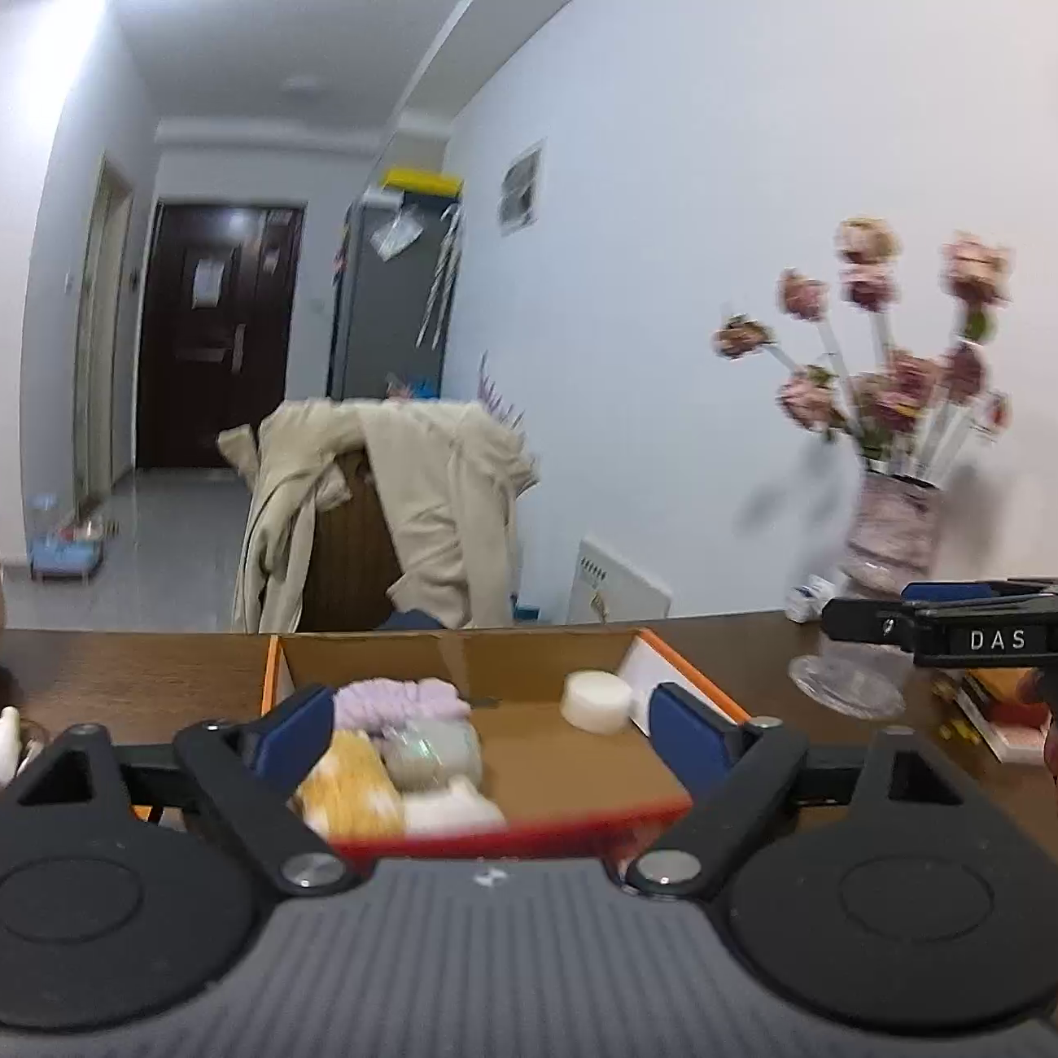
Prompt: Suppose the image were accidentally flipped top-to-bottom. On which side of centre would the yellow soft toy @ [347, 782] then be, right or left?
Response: left

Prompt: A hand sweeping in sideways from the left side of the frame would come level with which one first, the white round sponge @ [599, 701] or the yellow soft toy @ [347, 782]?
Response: the yellow soft toy

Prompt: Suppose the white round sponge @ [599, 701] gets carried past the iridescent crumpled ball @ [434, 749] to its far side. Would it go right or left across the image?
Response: left

